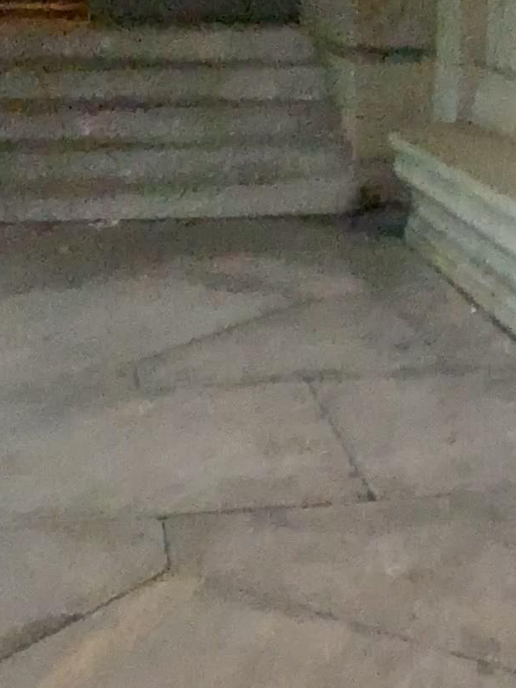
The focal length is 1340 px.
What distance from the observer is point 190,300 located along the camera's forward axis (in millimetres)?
5054

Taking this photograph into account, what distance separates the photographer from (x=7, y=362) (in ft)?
14.1

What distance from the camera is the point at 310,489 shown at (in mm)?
3240

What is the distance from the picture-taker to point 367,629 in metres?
2.55

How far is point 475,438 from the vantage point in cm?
356

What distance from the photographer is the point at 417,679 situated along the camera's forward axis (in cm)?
236

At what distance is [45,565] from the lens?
2863mm

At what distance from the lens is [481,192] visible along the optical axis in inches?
191
